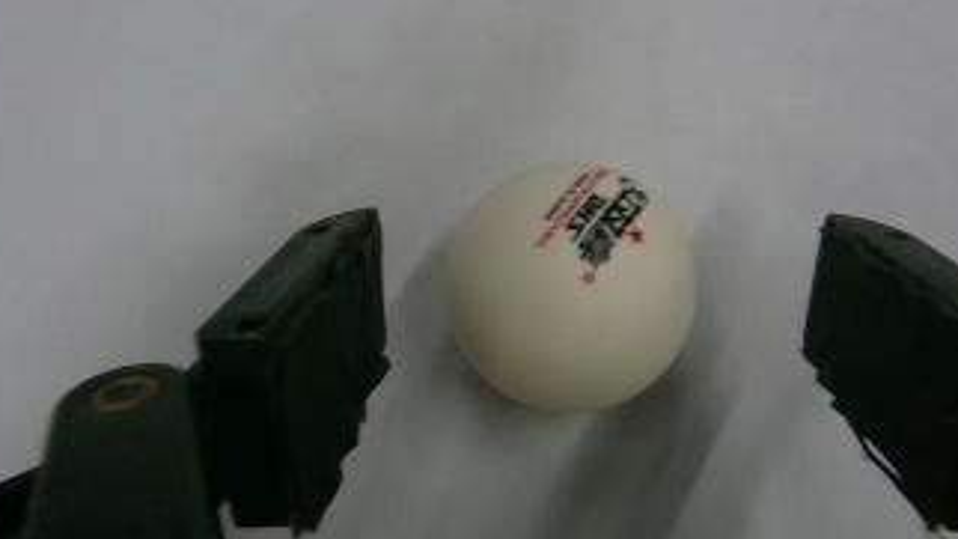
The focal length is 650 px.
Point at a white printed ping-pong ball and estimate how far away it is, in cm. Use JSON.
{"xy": [572, 287], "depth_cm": 8.9}
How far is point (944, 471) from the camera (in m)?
0.070
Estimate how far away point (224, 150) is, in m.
0.133
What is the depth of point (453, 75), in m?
0.141
